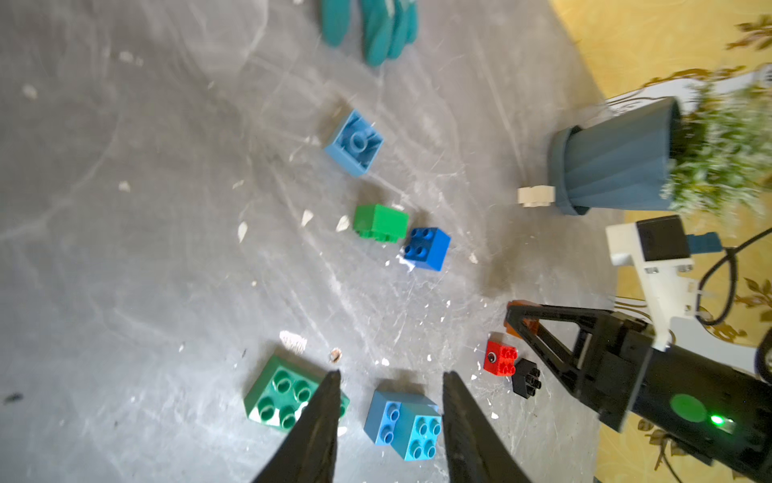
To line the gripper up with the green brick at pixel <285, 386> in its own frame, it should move 65mm to the left and 71mm down.
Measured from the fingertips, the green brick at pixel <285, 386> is 108mm away.
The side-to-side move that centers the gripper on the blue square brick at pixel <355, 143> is 25mm to the left.
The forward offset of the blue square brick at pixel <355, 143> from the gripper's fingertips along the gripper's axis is 152mm.
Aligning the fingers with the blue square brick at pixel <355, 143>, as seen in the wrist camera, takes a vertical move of 53mm up.
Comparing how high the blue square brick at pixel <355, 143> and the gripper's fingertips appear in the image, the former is higher.
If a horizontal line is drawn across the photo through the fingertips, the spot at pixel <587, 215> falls above it.
